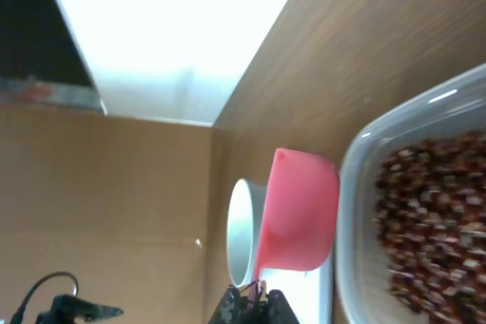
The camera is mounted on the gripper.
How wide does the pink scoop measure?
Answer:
2.6 centimeters
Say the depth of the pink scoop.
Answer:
12.1 centimeters
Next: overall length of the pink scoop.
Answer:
4.2 centimeters
